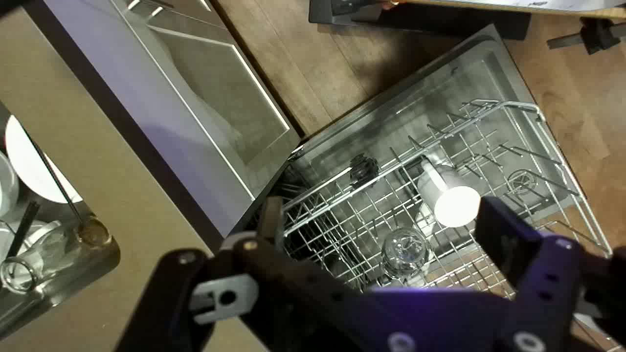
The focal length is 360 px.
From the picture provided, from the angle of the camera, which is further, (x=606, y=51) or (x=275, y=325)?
(x=606, y=51)

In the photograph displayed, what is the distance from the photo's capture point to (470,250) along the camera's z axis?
1037mm

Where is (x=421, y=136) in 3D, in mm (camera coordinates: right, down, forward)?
(329, -125, 1107)

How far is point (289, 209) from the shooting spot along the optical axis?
0.769 m

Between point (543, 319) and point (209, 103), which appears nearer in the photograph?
point (543, 319)

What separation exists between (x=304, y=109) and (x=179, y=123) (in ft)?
2.516

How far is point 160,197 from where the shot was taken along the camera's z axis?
420 millimetres

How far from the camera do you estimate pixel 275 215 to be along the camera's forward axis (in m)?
0.139

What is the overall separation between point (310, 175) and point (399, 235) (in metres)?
0.590

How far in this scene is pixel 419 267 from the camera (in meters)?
0.611

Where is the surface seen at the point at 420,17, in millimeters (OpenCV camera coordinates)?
(322, -485, 1092)

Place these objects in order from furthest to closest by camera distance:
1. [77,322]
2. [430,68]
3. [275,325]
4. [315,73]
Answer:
1. [315,73]
2. [430,68]
3. [77,322]
4. [275,325]

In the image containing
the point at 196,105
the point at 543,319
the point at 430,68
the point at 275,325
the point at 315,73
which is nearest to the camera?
the point at 543,319

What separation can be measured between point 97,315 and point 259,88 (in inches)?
30.33

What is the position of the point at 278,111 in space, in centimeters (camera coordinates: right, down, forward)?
(-11.2, -20.1, 110.1)

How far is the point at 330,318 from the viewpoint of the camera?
7.9 cm

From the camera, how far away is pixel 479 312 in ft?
0.293

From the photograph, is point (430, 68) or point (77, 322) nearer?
point (77, 322)

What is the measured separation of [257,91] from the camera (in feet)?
3.430

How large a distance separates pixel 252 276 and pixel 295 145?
3.360 ft

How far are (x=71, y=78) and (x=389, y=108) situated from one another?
0.855 metres

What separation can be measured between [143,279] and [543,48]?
1280mm

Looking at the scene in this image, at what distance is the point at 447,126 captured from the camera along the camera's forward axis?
1.078 metres
